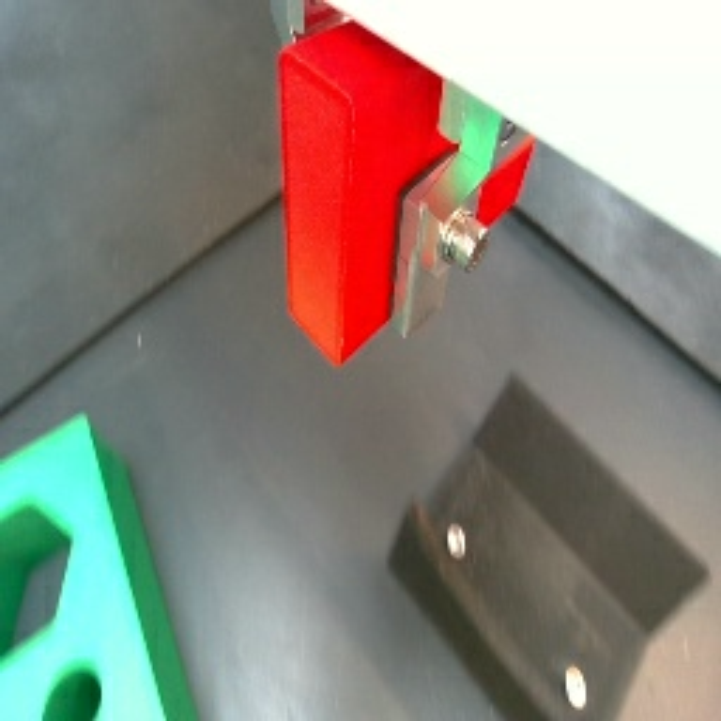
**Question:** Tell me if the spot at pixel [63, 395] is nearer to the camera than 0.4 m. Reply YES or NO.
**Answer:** YES.

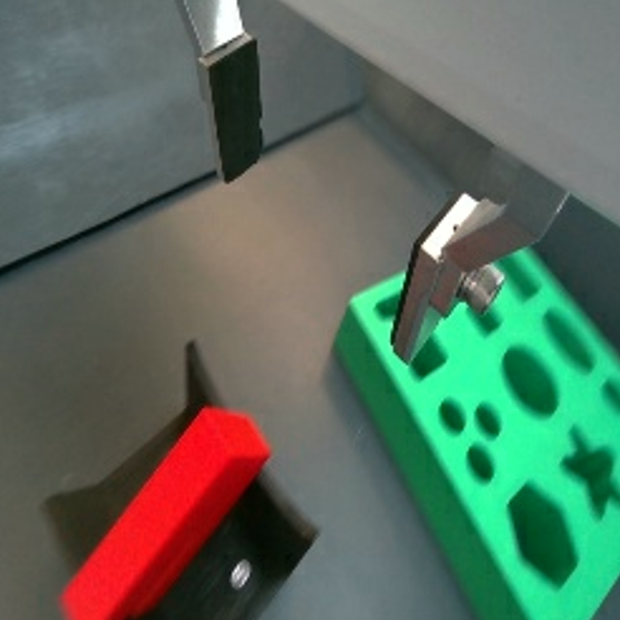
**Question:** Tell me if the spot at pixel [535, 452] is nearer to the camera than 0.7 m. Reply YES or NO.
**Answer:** YES.

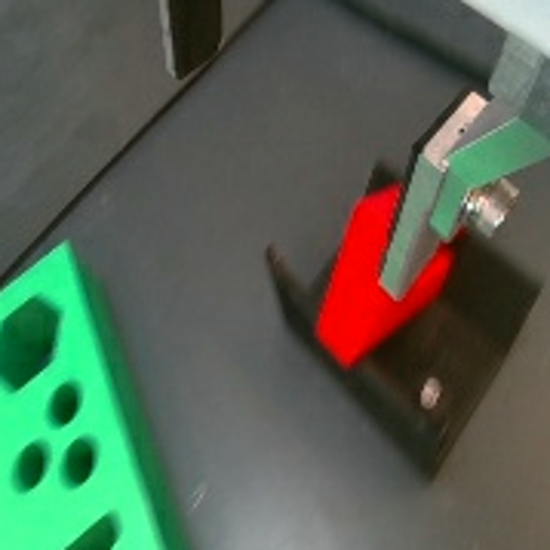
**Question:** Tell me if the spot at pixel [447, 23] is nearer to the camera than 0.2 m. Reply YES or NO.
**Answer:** NO.

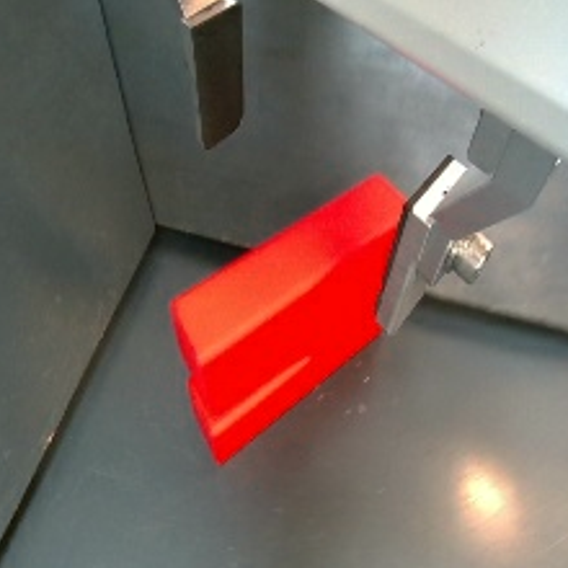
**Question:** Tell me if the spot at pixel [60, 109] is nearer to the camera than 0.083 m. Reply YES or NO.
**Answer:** NO.

